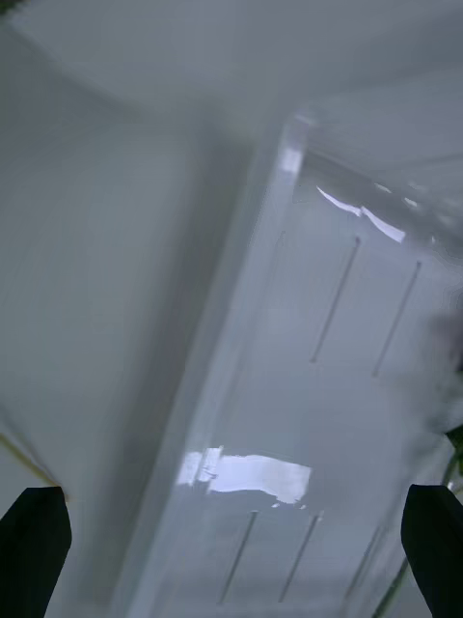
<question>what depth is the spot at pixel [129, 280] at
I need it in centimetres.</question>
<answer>~18.4 cm</answer>
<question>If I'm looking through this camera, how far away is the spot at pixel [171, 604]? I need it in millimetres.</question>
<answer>~244 mm</answer>
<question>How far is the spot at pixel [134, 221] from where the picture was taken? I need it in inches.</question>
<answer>~7.0 in</answer>
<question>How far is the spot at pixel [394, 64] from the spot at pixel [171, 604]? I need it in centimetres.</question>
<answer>~34.5 cm</answer>
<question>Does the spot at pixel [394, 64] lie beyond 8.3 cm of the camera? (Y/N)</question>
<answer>Y</answer>
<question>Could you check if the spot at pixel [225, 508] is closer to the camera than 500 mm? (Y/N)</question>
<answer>Y</answer>
